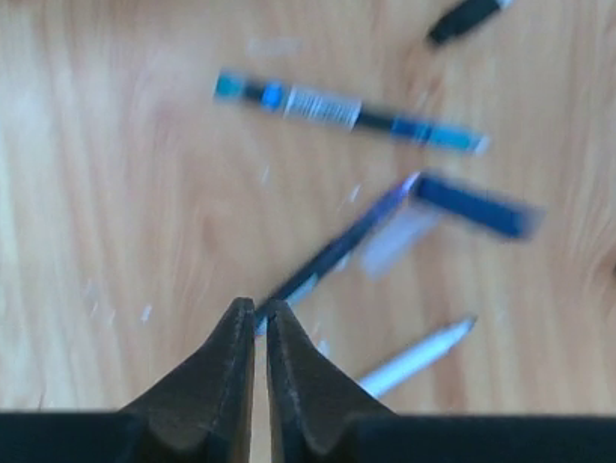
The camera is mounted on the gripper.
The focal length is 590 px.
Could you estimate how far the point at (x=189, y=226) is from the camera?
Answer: 0.244 metres
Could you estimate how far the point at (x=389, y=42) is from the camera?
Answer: 0.255 metres
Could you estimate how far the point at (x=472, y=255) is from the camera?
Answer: 0.270 metres
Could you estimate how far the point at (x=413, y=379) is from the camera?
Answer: 0.269 metres
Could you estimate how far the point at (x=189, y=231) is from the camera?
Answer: 0.245 metres
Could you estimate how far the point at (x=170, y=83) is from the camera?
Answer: 0.239 metres
